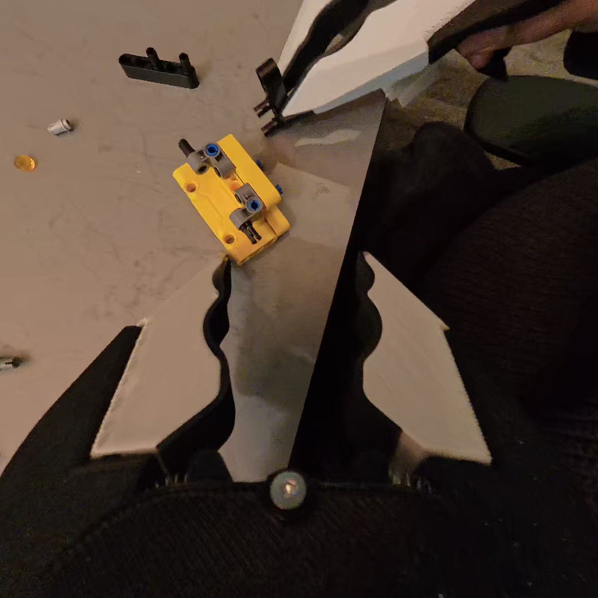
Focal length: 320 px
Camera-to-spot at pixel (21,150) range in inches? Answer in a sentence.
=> The distance from the camera to the spot at pixel (21,150) is 6.1 in.
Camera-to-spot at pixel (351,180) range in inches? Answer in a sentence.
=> The distance from the camera to the spot at pixel (351,180) is 6.5 in.
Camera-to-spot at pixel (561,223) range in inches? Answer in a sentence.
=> The distance from the camera to the spot at pixel (561,223) is 6.4 in.
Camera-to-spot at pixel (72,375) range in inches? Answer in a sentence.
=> The distance from the camera to the spot at pixel (72,375) is 5.6 in.
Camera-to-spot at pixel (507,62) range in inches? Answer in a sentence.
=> The distance from the camera to the spot at pixel (507,62) is 41.2 in.
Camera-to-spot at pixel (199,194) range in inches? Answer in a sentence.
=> The distance from the camera to the spot at pixel (199,194) is 5.8 in.
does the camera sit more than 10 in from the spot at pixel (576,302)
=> No
